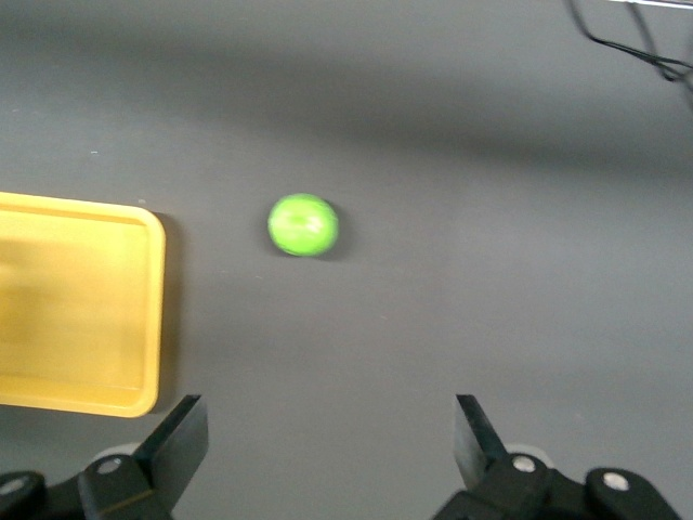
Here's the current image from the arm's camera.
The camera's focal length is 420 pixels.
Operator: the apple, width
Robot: About 79 mm
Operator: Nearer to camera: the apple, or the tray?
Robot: The apple
